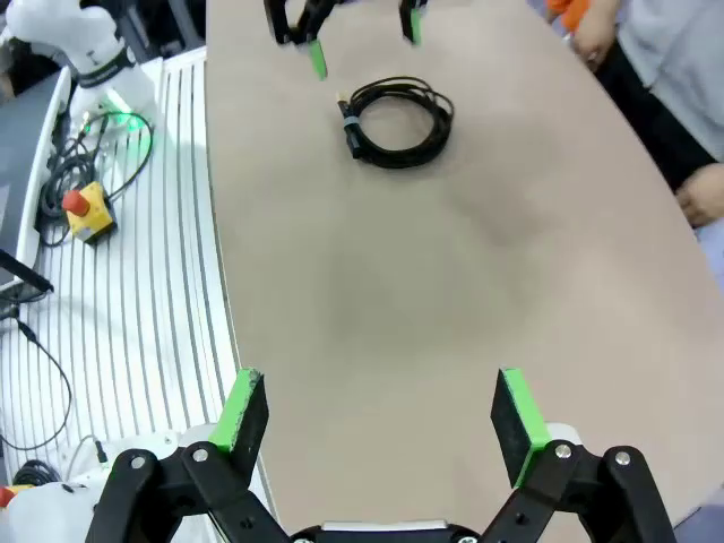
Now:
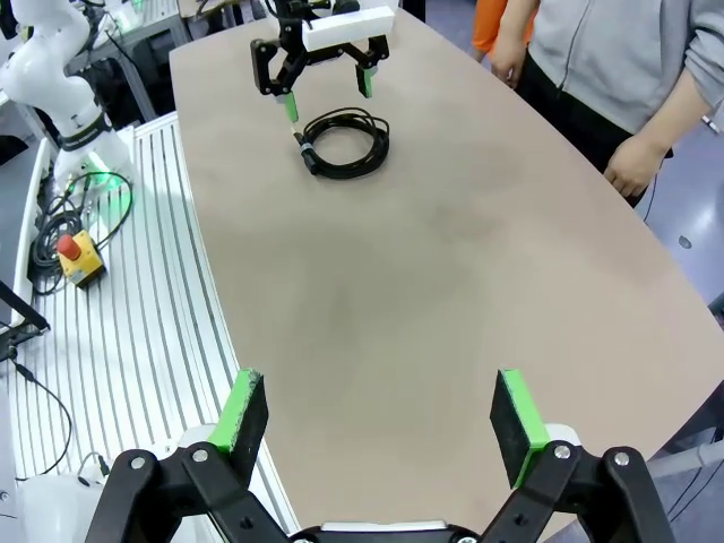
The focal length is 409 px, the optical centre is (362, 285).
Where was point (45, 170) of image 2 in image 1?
[64, 103]
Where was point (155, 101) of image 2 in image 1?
[197, 23]
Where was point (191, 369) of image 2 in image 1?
[198, 348]
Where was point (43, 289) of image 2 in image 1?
[51, 240]
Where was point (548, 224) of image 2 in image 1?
[617, 262]
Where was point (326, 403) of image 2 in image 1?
[338, 446]
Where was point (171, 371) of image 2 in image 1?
[177, 353]
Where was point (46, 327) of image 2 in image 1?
[49, 289]
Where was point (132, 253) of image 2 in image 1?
[147, 209]
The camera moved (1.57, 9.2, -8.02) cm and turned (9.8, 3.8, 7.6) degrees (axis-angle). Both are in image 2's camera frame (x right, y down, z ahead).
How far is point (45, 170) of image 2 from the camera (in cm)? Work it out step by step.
In image 1: (64, 103)
Lens distortion: too large to triangulate
Depth by eye ≈ 82.6 cm
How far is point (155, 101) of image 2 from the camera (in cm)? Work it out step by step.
In image 1: (197, 23)
Lens distortion: too large to triangulate
Depth by eye ≈ 186.7 cm
